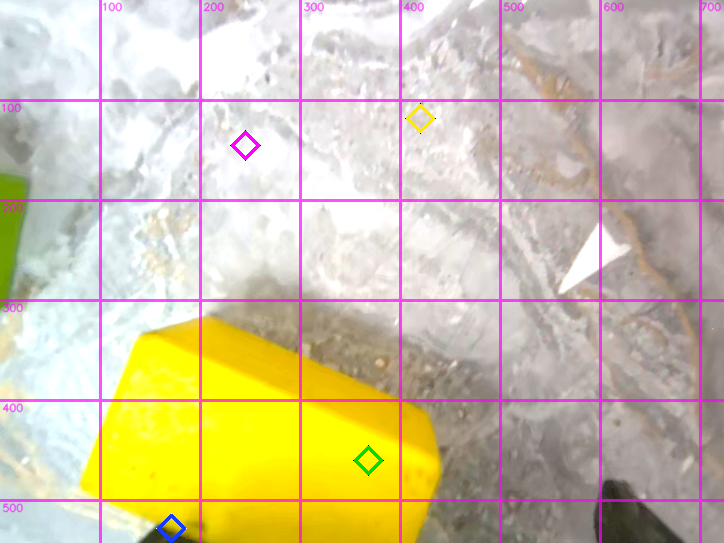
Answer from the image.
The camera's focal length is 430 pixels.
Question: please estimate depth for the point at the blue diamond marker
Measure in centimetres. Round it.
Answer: 8 cm

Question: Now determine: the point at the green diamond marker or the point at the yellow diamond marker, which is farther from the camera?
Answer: the point at the yellow diamond marker

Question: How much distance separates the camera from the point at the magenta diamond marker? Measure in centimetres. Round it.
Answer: 11 cm

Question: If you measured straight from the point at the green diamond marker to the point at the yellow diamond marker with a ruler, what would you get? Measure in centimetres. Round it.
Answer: 7 cm

